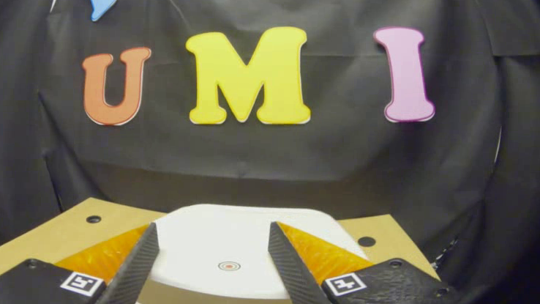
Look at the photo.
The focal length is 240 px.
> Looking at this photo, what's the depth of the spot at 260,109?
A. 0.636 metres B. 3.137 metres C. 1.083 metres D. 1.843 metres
A. 0.636 metres
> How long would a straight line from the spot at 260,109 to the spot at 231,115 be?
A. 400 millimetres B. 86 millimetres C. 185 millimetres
B. 86 millimetres
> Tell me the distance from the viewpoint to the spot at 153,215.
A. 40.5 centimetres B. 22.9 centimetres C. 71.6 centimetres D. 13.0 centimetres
C. 71.6 centimetres
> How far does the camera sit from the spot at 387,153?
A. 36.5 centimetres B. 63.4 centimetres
B. 63.4 centimetres
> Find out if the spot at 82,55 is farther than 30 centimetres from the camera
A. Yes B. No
A. Yes
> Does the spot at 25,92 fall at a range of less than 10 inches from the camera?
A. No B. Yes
A. No
